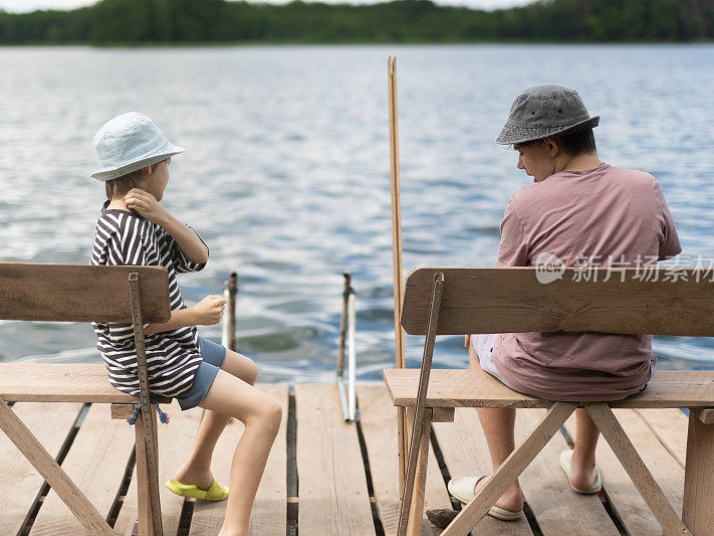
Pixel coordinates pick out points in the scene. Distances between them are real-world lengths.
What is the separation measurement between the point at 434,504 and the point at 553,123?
1.42 metres

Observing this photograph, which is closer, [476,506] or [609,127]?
[476,506]

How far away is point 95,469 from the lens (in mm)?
3292

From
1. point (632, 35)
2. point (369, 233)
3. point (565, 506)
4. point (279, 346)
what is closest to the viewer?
point (565, 506)

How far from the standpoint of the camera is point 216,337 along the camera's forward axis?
646 cm

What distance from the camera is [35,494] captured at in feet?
10.1

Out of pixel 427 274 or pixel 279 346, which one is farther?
pixel 279 346

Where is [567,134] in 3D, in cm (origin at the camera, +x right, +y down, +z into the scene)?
(62, -39, 256)

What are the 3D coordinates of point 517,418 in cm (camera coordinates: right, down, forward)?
(71, 66, 383)

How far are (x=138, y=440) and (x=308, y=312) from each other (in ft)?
15.2

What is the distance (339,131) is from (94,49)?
62904mm

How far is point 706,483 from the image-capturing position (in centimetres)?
274

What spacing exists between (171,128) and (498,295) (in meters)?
22.2

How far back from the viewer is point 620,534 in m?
2.91

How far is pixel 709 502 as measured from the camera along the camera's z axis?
2.72 meters

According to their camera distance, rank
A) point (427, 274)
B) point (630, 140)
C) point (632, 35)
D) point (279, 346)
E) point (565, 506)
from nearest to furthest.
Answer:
1. point (427, 274)
2. point (565, 506)
3. point (279, 346)
4. point (630, 140)
5. point (632, 35)

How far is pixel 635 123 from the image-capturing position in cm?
1824

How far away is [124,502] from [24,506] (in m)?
0.33

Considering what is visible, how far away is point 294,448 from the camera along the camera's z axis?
365cm

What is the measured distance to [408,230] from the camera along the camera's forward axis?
36.2ft

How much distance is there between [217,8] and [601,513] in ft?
259

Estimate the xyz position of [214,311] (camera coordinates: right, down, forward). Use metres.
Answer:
(-0.41, 0.12, 2.51)

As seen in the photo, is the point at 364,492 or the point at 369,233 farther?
the point at 369,233
